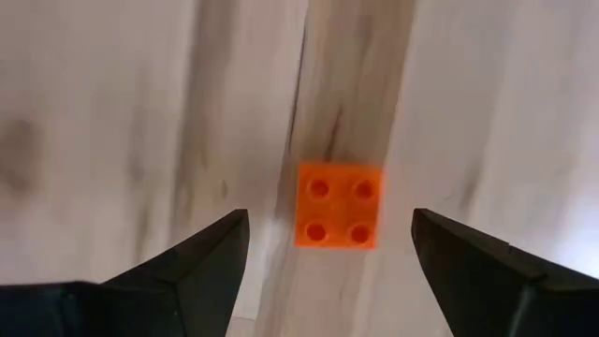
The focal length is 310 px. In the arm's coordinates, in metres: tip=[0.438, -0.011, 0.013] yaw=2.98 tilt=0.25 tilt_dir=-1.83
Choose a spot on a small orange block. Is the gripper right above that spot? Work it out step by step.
Small orange block: pixel (338, 187)
Going straight down, the gripper lands at: (333, 217)
Gap right in the picture ≈ 0.001 m
Gap up in the picture ≈ 0.010 m
Picture right, in the arm's axes = (cos(yaw), sin(yaw)) = (cos(2.98), sin(2.98)) = (-0.987, 0.161)
Picture up, in the arm's axes = (-sin(yaw), cos(yaw)) = (-0.161, -0.987)
Move = gap right · picture right + gap up · picture up = 0.001 · (-0.987, 0.161) + 0.010 · (-0.161, -0.987) = (-0.003, -0.010) m
New position = tip + move = (0.438, -0.011) + (-0.003, -0.010) = (0.435, -0.021) m
Distance to move = √((-0.003)² + (-0.010)²) = 0.010 m
Lined up (within 0.02 m)? 0.010 < 0.02, so yes
